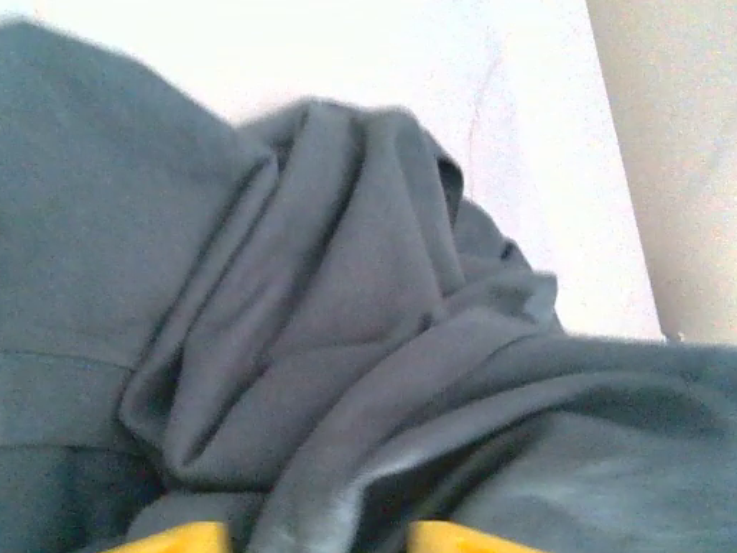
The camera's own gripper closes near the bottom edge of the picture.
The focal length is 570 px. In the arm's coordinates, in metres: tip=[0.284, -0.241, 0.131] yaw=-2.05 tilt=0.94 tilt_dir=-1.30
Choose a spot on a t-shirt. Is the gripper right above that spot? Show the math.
T-shirt: pixel (339, 313)
Where the gripper would land: (88, 498)
Gap right in the picture ≈ 0.059 m
Gap up in the picture ≈ 0.054 m
Picture right, in the arm's axes = (cos(yaw), sin(yaw)) = (cos(-2.05), sin(-2.05)) = (-0.461, -0.887)
Picture up, in the arm's axes = (-sin(yaw), cos(yaw)) = (0.887, -0.461)
Move = gap right * picture right + gap up * picture up = 0.059 * (-0.461, -0.887) + 0.054 * (0.887, -0.461) = (0.021, -0.077) m
Goal = tip + move = (0.284, -0.241) + (0.021, -0.077) = (0.305, -0.318) m
Length of the move = sqrt(0.021^2 + (-0.077)^2) = 0.080 m
Lined up (within 0.02 m)? 0.080 >= 0.02, so no
